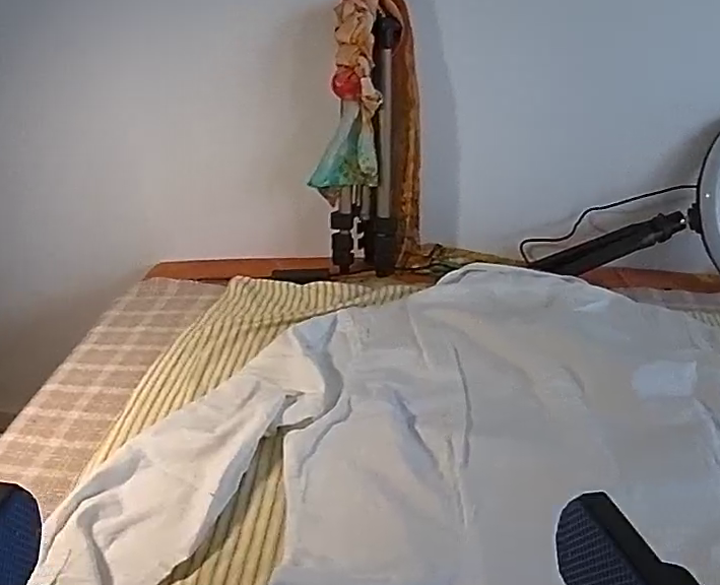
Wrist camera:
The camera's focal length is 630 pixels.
Looking at this photo, what's the depth of the surface at (x=162, y=269)? It's 798 millimeters away.
Looking at this photo, what's the depth of the surface at (x=273, y=205)? It's 770 millimeters away.
Looking at this photo, what's the depth of the surface at (x=171, y=73)? It's 704 millimeters away.
Looking at this photo, what's the depth of the surface at (x=378, y=529)? It's 379 millimeters away.
